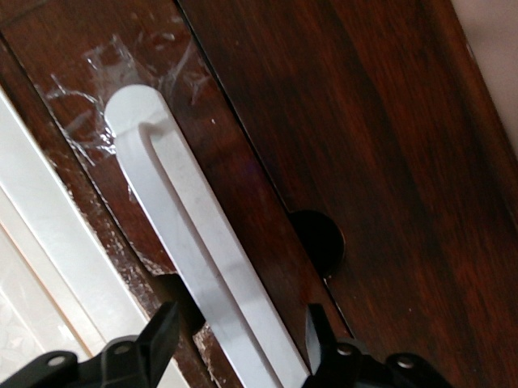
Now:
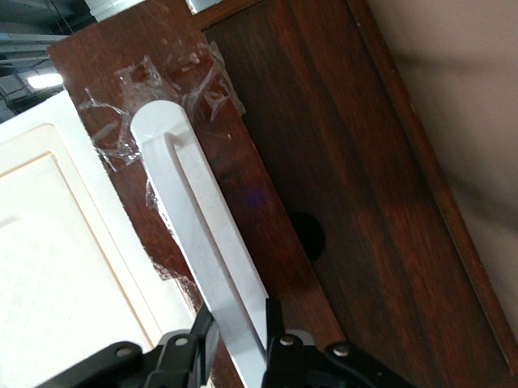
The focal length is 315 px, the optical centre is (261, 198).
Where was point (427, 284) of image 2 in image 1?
[486, 301]
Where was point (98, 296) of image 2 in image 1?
[37, 334]
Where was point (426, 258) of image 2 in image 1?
[485, 265]
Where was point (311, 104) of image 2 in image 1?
[320, 52]
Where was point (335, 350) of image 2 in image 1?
on the gripper
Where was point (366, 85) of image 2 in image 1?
[401, 19]
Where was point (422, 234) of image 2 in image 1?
[480, 232]
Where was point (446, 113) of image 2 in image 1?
out of view
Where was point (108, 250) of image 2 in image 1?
[45, 273]
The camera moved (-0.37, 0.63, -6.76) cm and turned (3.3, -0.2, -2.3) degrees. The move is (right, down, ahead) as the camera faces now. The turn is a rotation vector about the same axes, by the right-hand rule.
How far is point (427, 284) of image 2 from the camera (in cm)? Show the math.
Same point in image 1: (486, 301)
Lens distortion: small
Corrected for the turn = (486, 301) rotated by (-3.3, 0.2, 2.3) degrees = (488, 331)
Disparity in x = 488 - 427 = 61 px
Pixels from centre = 488 - 261 = 227 px
Depth = (focal length × move right - pixels from centre × move ahead) / disparity = (315 × (-0.37) - 227 × (-6.76)) / 61 = (-116.55 - (-1534.52)) / 61 = 1417.97 / 61 = 23.2 cm
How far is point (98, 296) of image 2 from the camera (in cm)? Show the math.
Same point in image 1: (37, 334)
Lens distortion: small
Corrected for the turn = (37, 334) rotated by (-3.3, 0.2, 2.3) degrees = (27, 346)
Disparity in x = 27 - 98 = -71 px
Pixels from centre = 27 - 261 = -234 px
Depth = (focal length × move right - pixels from centre × move ahead) / disparity = (315 × (-0.37) - (-234) × (-6.76)) / (-71) = (-116.55 - 1581.84) / (-71) = -1698.39 / (-71) = 23.9 cm
